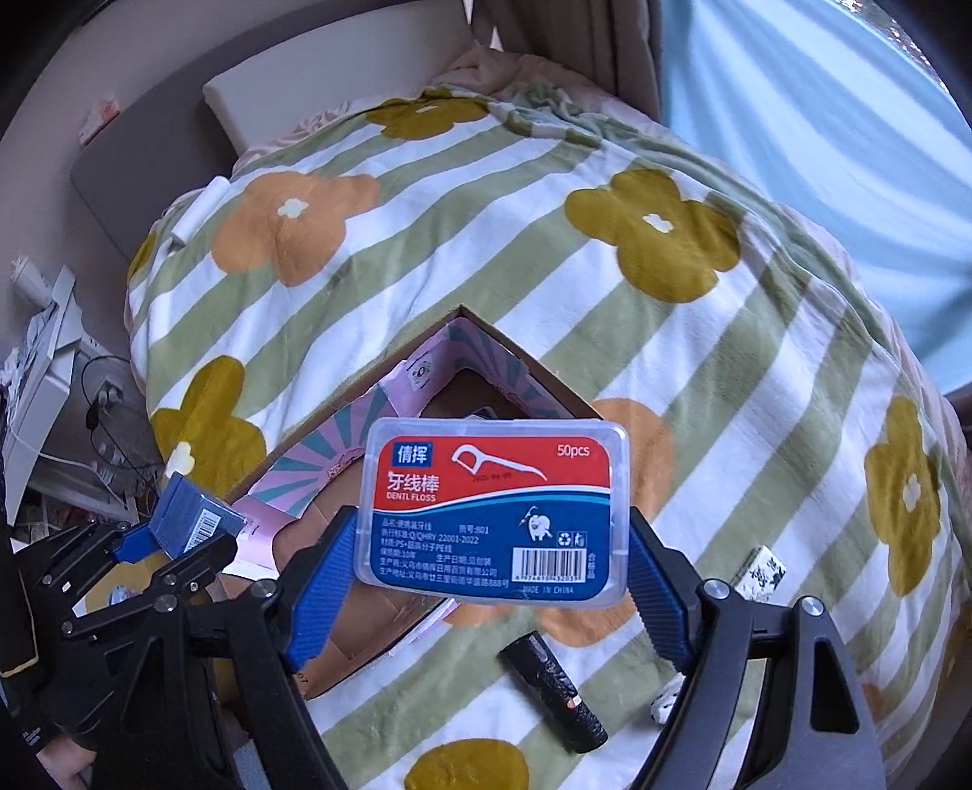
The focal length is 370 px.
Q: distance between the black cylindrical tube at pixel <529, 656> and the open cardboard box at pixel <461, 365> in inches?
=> 11.5in
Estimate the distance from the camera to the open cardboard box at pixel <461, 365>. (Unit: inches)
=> 15.2in
